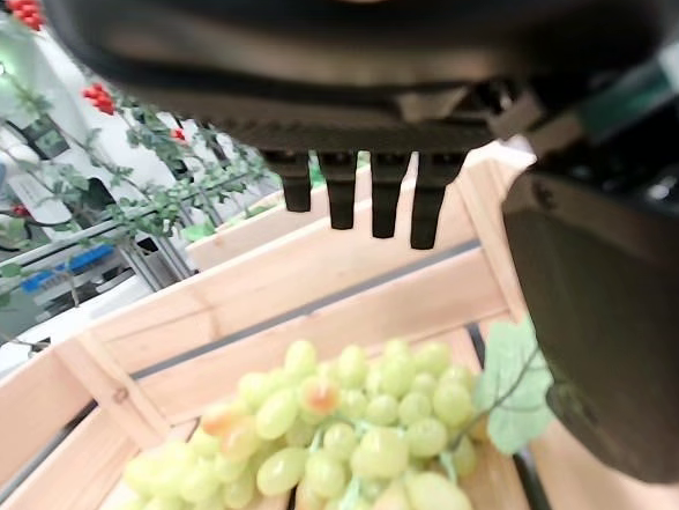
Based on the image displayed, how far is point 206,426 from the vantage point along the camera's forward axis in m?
0.240

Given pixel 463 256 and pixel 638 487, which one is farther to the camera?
pixel 463 256

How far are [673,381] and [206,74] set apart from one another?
97 mm

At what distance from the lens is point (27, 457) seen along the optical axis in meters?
0.280

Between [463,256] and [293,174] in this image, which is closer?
[293,174]

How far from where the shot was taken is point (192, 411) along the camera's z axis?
1.204 ft

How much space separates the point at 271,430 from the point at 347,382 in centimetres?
5.2

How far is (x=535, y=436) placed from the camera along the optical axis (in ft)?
0.525

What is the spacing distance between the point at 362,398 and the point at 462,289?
12.8 centimetres

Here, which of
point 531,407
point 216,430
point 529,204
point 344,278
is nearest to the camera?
point 529,204

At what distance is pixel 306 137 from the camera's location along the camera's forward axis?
0.072m

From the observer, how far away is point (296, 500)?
192 mm

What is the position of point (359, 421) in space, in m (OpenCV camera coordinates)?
(0.012, 0.095, 0.198)

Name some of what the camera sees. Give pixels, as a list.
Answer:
- green leaf (512,392)

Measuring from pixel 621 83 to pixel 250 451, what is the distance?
0.248m

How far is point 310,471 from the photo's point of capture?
185 millimetres

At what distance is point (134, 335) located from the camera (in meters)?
0.346

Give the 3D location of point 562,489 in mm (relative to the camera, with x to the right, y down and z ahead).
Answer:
(94, 99, 141)
